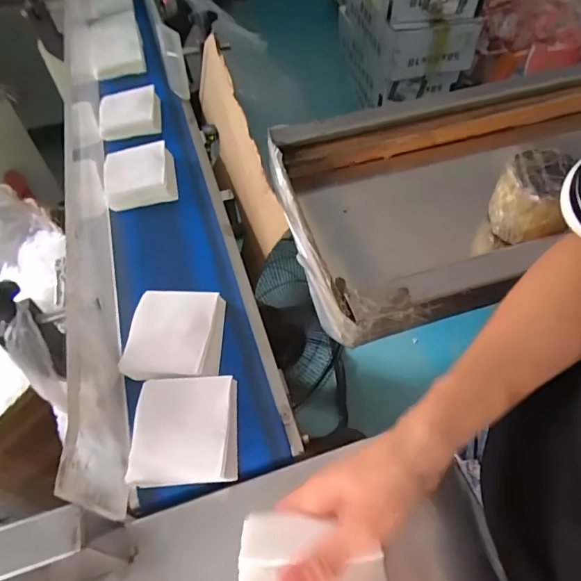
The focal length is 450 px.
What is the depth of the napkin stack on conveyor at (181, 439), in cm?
43.1
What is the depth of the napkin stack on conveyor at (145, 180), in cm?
65.7
